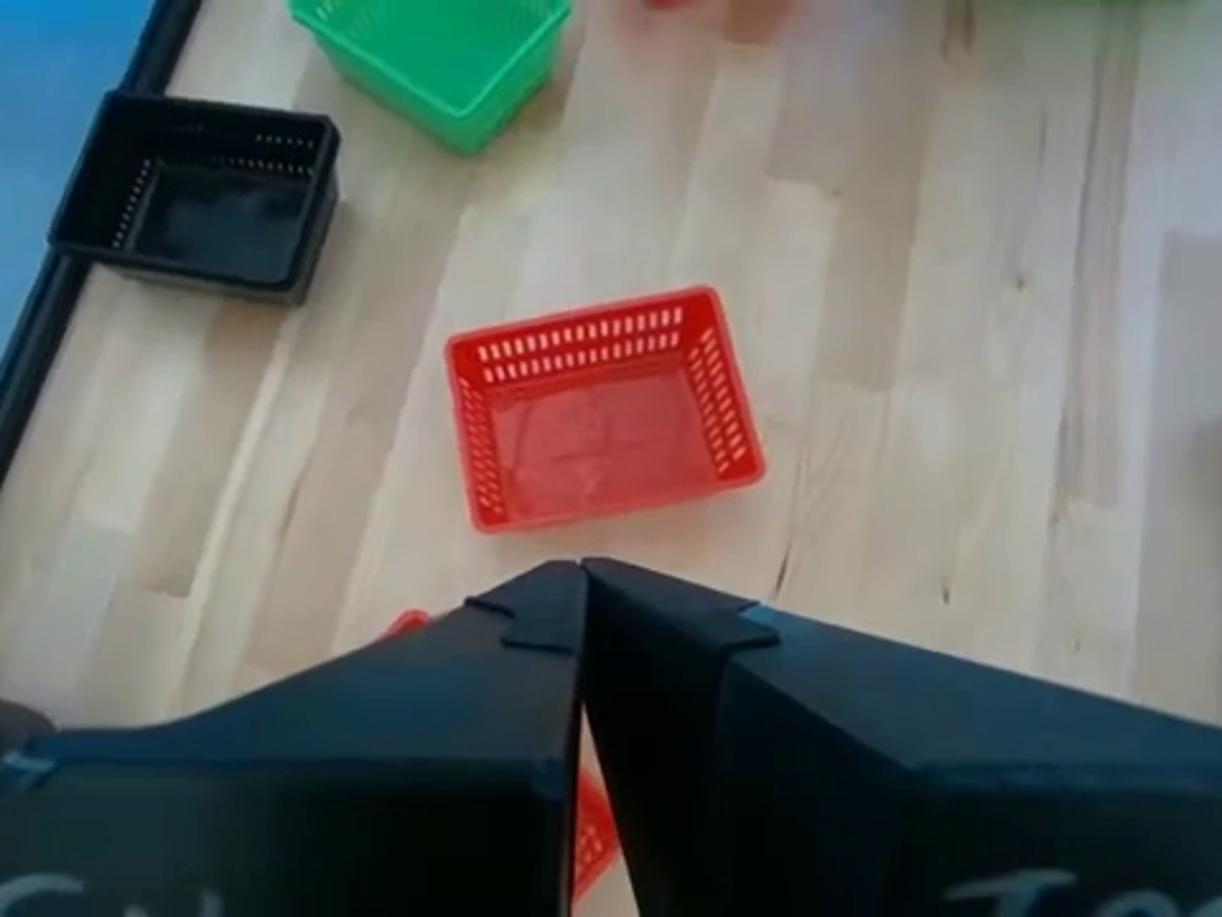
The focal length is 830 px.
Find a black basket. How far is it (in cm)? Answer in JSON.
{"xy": [197, 205], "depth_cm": 55.4}
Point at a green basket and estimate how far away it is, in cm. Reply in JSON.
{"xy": [451, 59], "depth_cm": 58.3}
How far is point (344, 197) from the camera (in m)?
0.56
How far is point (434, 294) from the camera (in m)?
0.54
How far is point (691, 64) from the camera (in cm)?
57.8
